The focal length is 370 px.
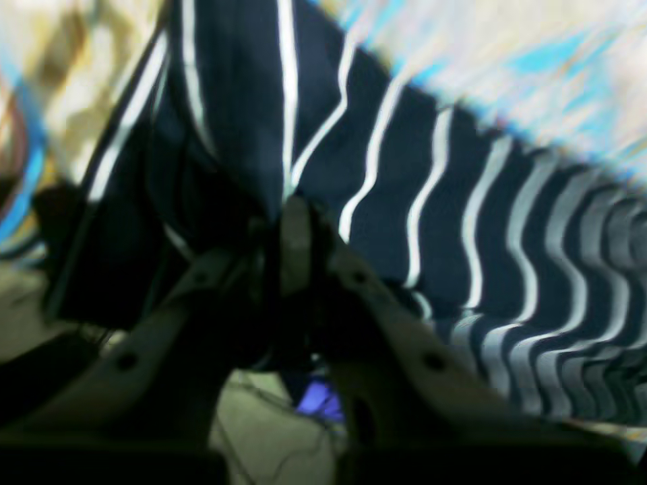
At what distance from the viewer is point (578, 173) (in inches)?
8.31

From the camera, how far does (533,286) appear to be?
19.7cm

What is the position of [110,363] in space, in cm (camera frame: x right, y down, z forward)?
(-3.8, 2.2, 6.2)

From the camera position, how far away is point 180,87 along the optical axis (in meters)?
0.106

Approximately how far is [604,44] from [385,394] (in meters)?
0.230

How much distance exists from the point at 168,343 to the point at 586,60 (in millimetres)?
238

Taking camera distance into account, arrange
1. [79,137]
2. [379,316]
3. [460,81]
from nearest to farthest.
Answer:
[379,316], [79,137], [460,81]

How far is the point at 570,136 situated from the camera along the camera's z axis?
0.204 metres

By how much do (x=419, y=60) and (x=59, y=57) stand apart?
5.23 inches

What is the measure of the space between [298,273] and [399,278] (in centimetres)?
7.1

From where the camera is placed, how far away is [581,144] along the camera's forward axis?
0.208 m

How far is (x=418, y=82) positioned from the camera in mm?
159

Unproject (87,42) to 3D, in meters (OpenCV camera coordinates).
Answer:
(-0.070, -0.059, 0.102)

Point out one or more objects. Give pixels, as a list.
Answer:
- T-shirt [390,169]

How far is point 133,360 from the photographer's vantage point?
0.064 meters

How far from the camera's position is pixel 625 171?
226 mm

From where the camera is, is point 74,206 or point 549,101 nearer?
point 74,206

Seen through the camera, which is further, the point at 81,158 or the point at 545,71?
the point at 545,71
